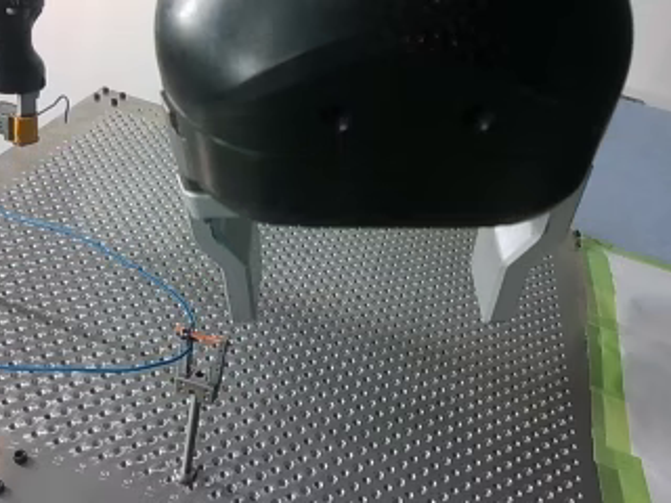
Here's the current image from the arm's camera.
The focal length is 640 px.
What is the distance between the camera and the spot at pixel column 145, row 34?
approx. 1.499m

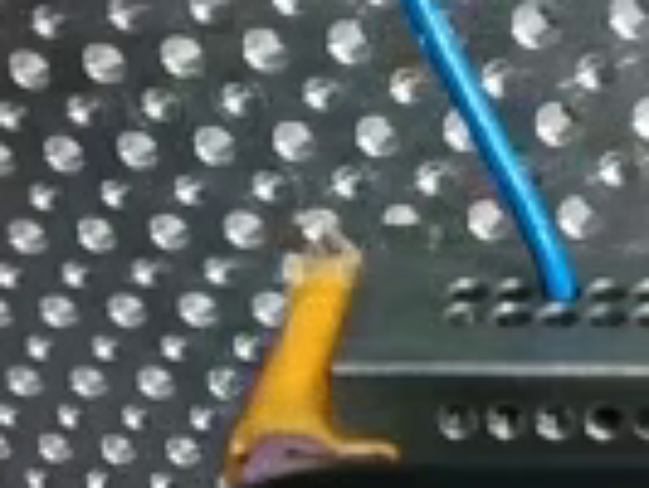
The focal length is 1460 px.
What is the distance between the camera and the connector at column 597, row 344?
approx. 0.108m

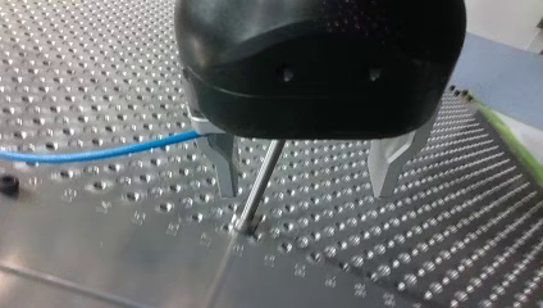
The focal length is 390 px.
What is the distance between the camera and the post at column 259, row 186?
approx. 0.234m

